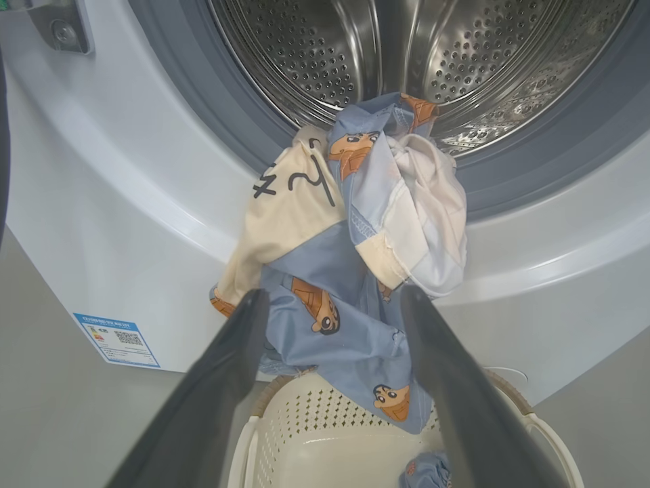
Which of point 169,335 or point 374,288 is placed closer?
point 374,288

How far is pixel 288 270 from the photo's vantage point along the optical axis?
0.217 meters

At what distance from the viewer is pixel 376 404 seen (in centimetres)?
30.1

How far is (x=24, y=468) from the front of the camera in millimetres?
361

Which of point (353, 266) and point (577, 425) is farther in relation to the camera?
point (577, 425)

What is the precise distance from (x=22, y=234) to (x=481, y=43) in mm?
549

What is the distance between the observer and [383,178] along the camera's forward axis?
209 mm

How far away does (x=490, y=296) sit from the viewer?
11.03 inches

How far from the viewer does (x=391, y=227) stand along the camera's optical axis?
20.0 centimetres

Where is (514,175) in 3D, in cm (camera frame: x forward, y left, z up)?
(21.8, -12.9, 4.6)

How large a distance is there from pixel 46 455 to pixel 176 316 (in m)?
0.235

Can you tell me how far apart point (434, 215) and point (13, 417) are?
521 millimetres

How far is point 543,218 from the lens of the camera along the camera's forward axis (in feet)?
0.778

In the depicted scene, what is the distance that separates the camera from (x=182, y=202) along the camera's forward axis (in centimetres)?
24.4

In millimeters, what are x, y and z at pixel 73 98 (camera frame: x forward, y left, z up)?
(191, 144, 83)

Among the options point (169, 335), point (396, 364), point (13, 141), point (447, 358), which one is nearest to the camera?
point (447, 358)

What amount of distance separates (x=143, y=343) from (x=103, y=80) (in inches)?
11.46

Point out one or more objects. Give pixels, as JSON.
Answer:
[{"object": "grey rubber ring", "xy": [181, 89]}, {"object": "perforated steel drum", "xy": [317, 47]}]
